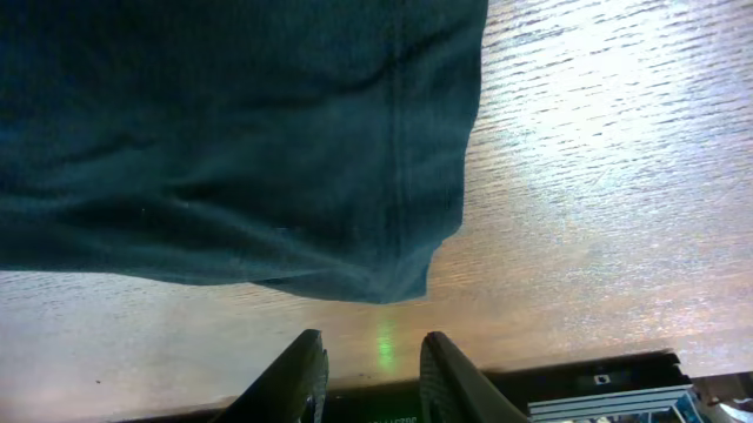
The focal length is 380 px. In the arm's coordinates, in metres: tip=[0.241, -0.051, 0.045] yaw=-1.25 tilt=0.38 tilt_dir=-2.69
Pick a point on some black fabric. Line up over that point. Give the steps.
Black fabric: pixel (233, 131)
Going straight down, the gripper lands at: (366, 208)
Error right in the image: about -0.037 m
Error up in the image: about 0.030 m
Image right, in the arm's axes = (cos(yaw), sin(yaw)) = (cos(-1.25), sin(-1.25)) = (0.315, -0.949)
Image up, in the arm's axes = (-sin(yaw), cos(yaw)) = (0.949, 0.315)
Move = error right * image right + error up * image up = -0.037 * (0.315, -0.949) + 0.030 * (0.949, 0.315) = (0.017, 0.045) m
Goal = tip + move = (0.241, -0.051) + (0.017, 0.045) = (0.258, -0.006) m
Length of the move = sqrt(0.017^2 + 0.045^2) = 0.048 m
Lined up already (within 0.02 m)? 0.048 >= 0.02, so no
